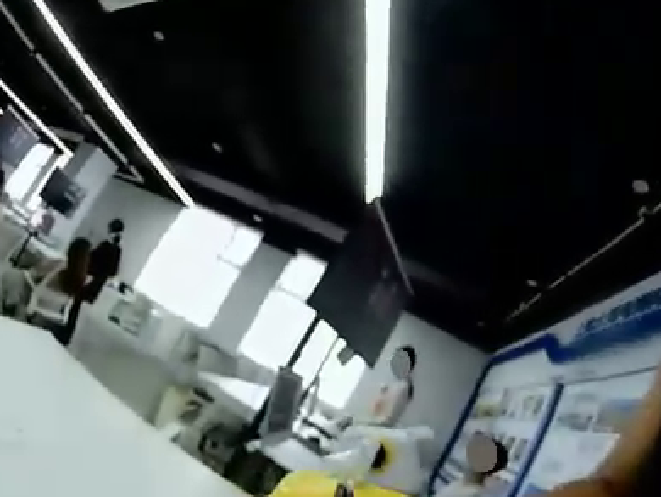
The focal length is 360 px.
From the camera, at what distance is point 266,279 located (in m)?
4.935

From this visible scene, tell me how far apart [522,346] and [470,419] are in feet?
3.367

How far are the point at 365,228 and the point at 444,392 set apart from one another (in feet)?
12.363

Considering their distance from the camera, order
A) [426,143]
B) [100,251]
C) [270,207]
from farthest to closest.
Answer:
[270,207], [100,251], [426,143]

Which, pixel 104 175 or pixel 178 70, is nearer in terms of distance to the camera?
pixel 178 70

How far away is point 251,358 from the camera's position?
4.445 meters

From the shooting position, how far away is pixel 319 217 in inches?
168.52

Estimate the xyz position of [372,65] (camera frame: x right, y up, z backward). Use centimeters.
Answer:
(19.3, 92.7, -162.2)

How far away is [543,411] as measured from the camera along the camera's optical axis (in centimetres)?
203.3

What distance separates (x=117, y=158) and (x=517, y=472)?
6594 millimetres

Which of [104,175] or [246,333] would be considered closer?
[246,333]

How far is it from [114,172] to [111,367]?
18.693 feet

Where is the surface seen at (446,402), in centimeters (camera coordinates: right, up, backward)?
(142.8, -185.1, -392.3)

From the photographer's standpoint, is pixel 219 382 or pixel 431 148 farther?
pixel 431 148

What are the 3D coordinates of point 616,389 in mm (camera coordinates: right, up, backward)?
(1544, -677, -1361)

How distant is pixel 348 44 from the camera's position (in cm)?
203.5

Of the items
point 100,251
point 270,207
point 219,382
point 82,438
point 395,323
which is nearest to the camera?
point 82,438

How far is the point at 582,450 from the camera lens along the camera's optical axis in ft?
4.345

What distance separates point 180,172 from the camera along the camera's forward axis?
459.7cm

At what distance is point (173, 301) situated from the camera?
4.780 m

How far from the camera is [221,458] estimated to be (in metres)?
2.016

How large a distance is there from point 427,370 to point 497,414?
1.394 metres

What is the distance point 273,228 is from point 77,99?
11.749 feet
